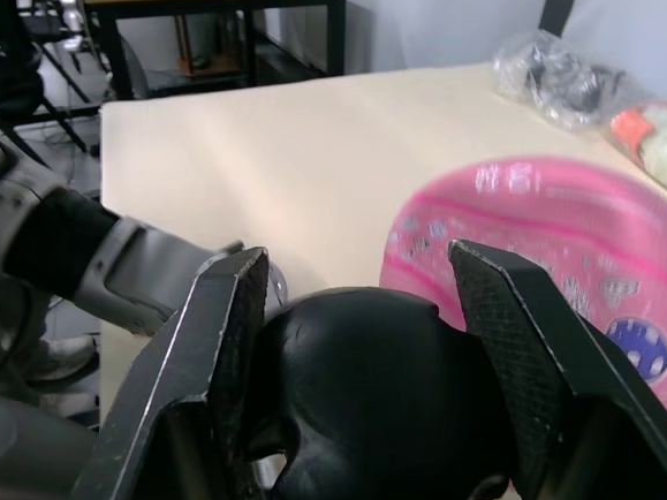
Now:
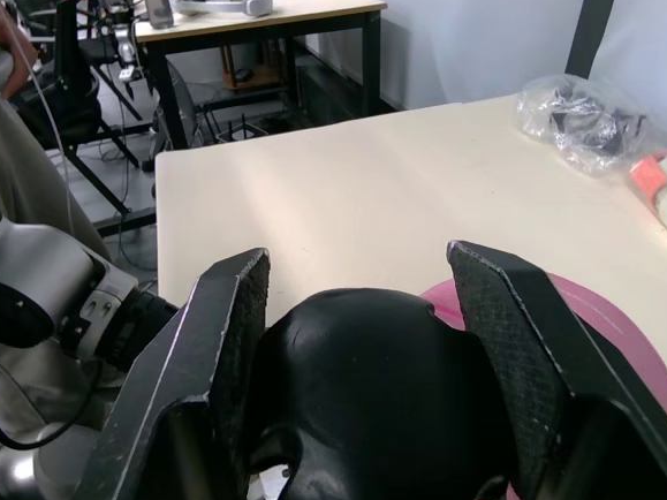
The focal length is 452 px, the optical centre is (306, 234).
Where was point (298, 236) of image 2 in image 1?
[266, 182]
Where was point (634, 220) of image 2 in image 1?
[619, 171]
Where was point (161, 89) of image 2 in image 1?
[112, 58]
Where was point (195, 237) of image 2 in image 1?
[146, 183]
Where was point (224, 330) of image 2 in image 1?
on the gripper
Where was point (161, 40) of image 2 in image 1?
[112, 3]
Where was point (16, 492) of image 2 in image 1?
out of view
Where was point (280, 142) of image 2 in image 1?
[243, 96]
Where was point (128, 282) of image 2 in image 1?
[55, 180]
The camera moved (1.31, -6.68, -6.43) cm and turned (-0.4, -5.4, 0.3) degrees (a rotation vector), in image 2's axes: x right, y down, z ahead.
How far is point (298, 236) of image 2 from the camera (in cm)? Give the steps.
Match in image 1: (266, 182)
Lens distortion: small
Without the rotation = (266, 182) rotated by (0.4, 5.4, -0.3) degrees = (308, 179)
Disparity in y = 179 − 236 = -57 px
Pixels from centre = 179 − 234 = -55 px
Depth = (focal length × move down − pixels from centre × move ahead) / disparity = (452 × (-6.68) − (-55) × (-6.43)) / (-57) = (-3019.36 − 353.65) / (-57) = -3373.01 / (-57) = 59.2 cm
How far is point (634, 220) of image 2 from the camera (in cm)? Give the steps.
Match in image 1: (619, 171)
Lens distortion: too large to triangulate
Depth ≈ 57.2 cm
